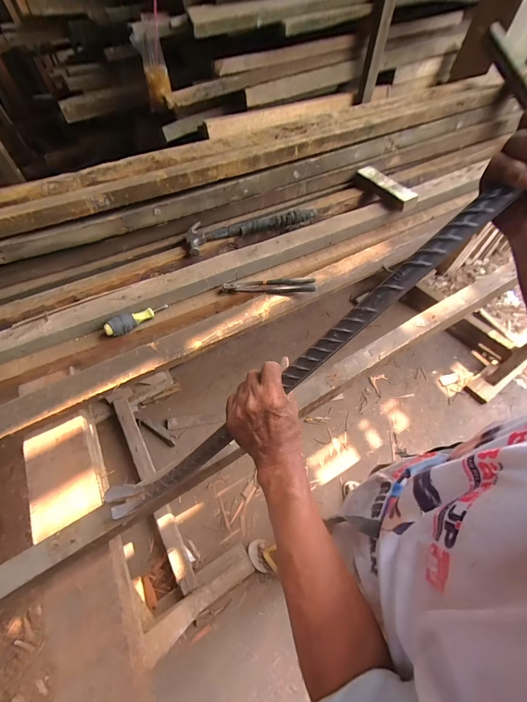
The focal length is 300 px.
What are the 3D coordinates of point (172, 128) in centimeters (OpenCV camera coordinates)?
(-31.7, -77.6, 103.3)

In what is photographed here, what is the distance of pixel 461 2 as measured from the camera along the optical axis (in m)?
0.828

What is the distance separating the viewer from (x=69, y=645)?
0.416 metres

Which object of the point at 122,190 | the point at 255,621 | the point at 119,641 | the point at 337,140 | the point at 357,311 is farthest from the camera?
the point at 255,621

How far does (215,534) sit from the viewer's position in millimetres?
1101

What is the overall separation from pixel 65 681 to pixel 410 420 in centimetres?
129.2

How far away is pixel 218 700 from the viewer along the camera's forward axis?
2.879 feet

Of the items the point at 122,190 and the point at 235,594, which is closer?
the point at 122,190

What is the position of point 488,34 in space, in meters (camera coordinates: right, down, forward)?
(0.491, -0.691, 0.647)

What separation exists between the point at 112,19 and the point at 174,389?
4.672 feet

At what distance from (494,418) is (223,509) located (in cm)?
117.5

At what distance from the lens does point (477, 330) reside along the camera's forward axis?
4.564 feet

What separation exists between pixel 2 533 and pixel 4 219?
1130 mm

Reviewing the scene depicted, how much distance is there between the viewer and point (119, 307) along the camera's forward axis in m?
0.629

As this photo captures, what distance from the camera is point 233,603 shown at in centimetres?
100.8

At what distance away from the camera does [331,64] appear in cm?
95.8

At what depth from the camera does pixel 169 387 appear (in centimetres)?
140.3

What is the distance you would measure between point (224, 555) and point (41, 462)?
80.4 cm

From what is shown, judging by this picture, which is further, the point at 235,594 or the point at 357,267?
the point at 235,594

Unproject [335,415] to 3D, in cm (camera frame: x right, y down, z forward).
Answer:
(32.2, 29.1, 133.3)

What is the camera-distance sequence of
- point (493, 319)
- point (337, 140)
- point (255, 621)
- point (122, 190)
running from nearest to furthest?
point (122, 190) → point (337, 140) → point (255, 621) → point (493, 319)

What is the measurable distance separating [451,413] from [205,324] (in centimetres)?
118.7

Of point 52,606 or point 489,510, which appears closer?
point 489,510
